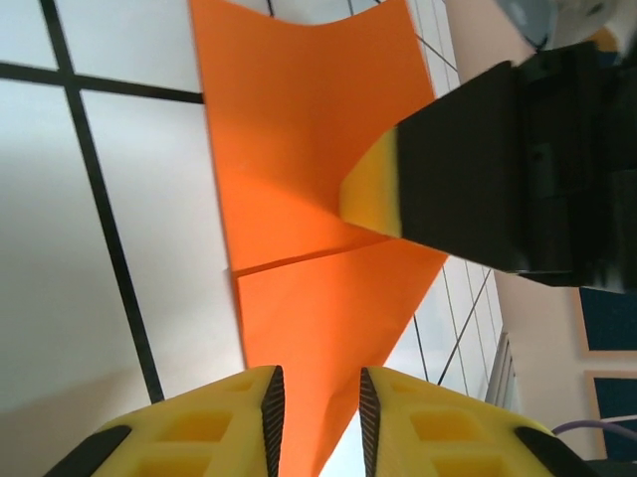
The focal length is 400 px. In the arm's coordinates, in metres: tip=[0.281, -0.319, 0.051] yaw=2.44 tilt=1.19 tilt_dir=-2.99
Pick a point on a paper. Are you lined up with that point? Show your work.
Paper: at (299, 149)
Spot straight below the gripper: (199, 381)
Offset right in the image ≈ 0.036 m
Offset up in the image ≈ 0.093 m
Image right, in the arm's axes = (cos(yaw), sin(yaw)) = (cos(2.44), sin(2.44)) = (-0.764, 0.645)
Image up, in the arm's axes = (-sin(yaw), cos(yaw)) = (-0.645, -0.764)
Move = offset right × image right + offset up × image up = 0.036 × (-0.764, 0.645) + 0.093 × (-0.645, -0.764) = (-0.087, -0.048) m
Goal = tip + move = (0.281, -0.319) + (-0.087, -0.048) = (0.194, -0.367) m
Distance to move = √((-0.087)² + (-0.048)²) = 0.099 m
Lined up (within 0.02 m)? 0.099 ≥ 0.02, so no
